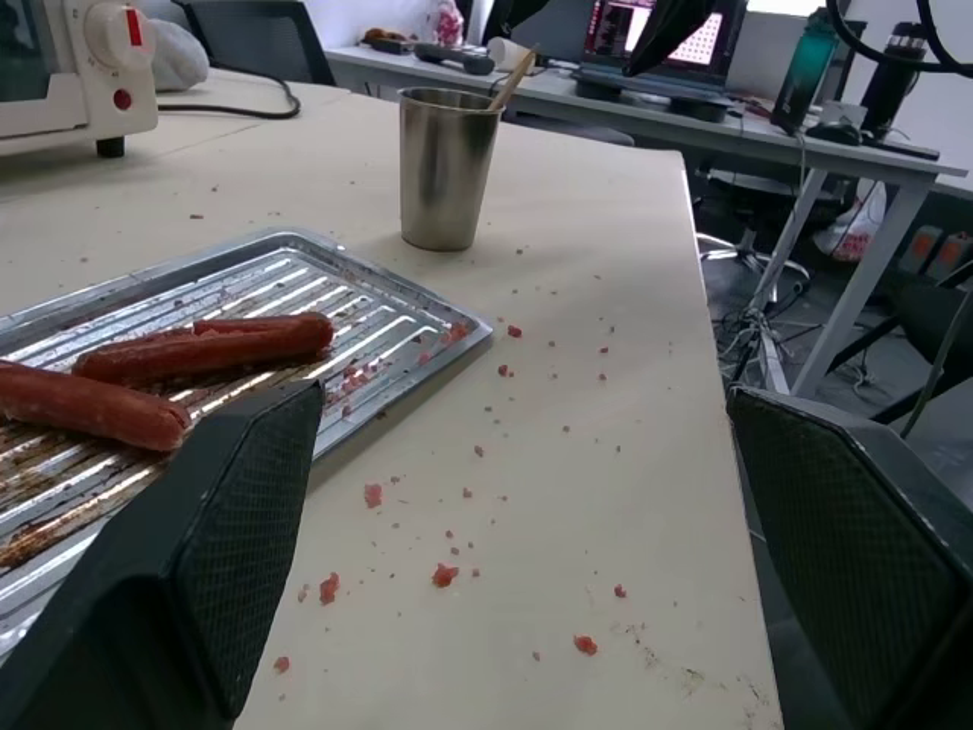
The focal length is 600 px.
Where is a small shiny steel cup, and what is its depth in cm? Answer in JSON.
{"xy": [447, 125], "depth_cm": 34.2}
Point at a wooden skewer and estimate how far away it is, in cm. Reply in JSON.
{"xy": [522, 69], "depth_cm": 36.3}
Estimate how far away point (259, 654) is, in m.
0.076
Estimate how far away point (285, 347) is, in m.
0.244
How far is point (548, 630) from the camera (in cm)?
16.6
